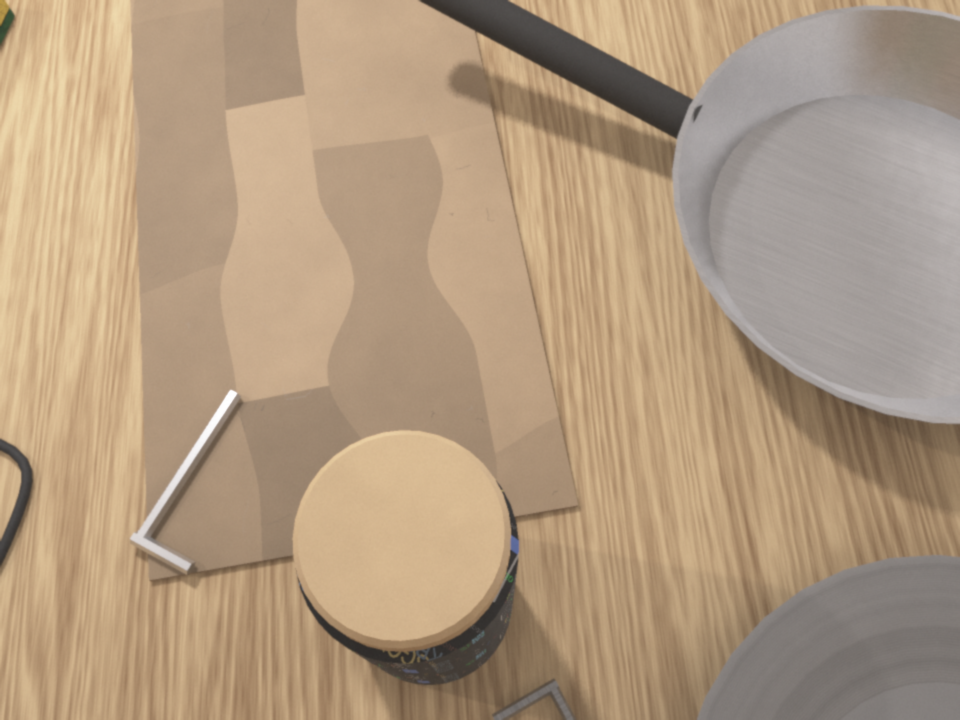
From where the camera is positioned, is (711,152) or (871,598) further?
(711,152)

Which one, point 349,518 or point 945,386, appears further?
point 945,386

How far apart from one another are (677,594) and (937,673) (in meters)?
0.12

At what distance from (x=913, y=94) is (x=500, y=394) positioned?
296 millimetres

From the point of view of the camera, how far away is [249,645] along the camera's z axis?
41.6 cm

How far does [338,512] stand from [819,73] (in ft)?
1.28

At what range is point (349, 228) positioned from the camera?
1.629ft

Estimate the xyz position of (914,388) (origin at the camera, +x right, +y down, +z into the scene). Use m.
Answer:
(0.216, 0.014, 0.455)

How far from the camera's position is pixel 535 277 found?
0.49 metres

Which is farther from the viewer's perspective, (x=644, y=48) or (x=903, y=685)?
(x=644, y=48)

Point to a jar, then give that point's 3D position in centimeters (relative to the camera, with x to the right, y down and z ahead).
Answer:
(409, 555), at (-2.2, 6.0, 28.0)

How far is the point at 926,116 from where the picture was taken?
518 millimetres

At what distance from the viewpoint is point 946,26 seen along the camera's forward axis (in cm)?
49.5

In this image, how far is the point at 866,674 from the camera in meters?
0.40

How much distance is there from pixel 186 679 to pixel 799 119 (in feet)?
1.42

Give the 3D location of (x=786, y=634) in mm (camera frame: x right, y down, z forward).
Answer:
(133, 119, 396)

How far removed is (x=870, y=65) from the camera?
0.51 m

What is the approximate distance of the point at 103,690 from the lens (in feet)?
1.34
